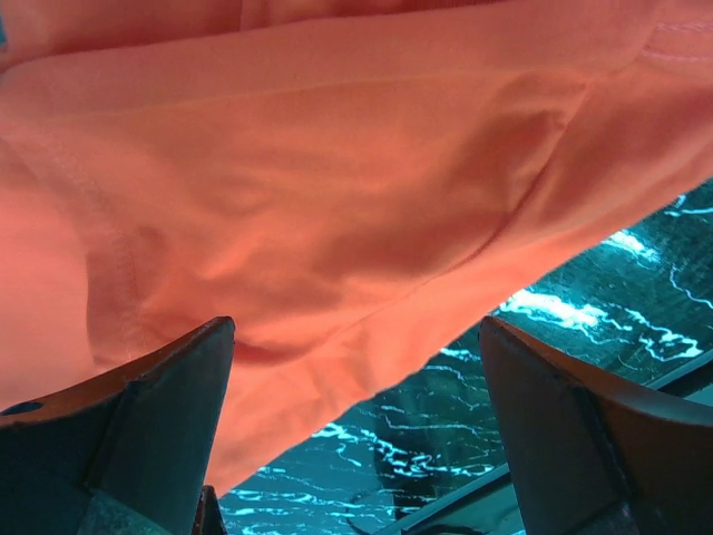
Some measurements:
For this image, determine the depth of the orange cloth near (340, 175).
(A) 6.1 inches (B) 3.3 inches
=> (A) 6.1 inches
Which way is the orange cloth near (340, 175) from the fingertips, left or right, and how far?
=> left: 0.2 inches
